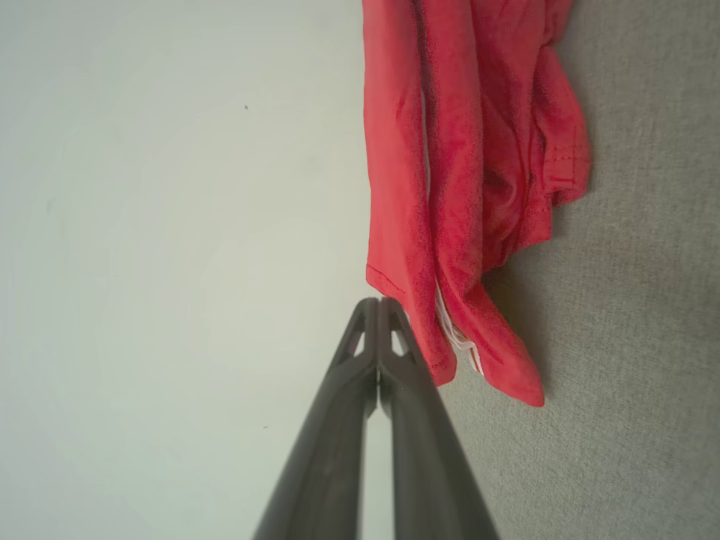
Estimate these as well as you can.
How far into the scene is the spot at <151, 80>, counting from the camera in metres? Answer: The spot at <151, 80> sits about 0.464 m away.
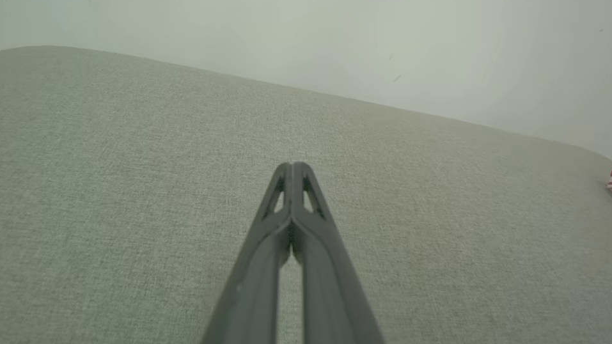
How far into the scene is the spot at <178, 61>, counting from the camera in metres? Answer: The spot at <178, 61> sits about 0.524 m away.
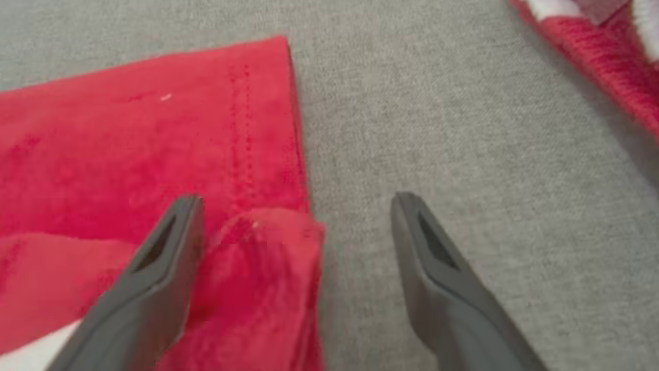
How far into the scene is the spot at <209, 65>, counting from the camera in metres? Answer: The spot at <209, 65> sits about 0.138 m away.
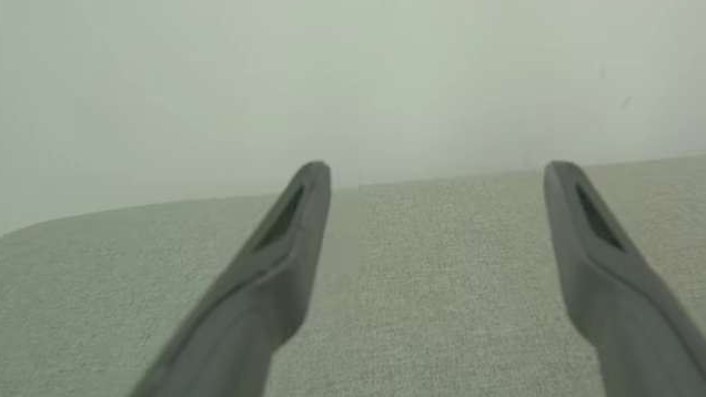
How far into the scene is the spot at <627, 271>, counting from the camera in metres? Answer: The spot at <627, 271> sits about 0.074 m away.
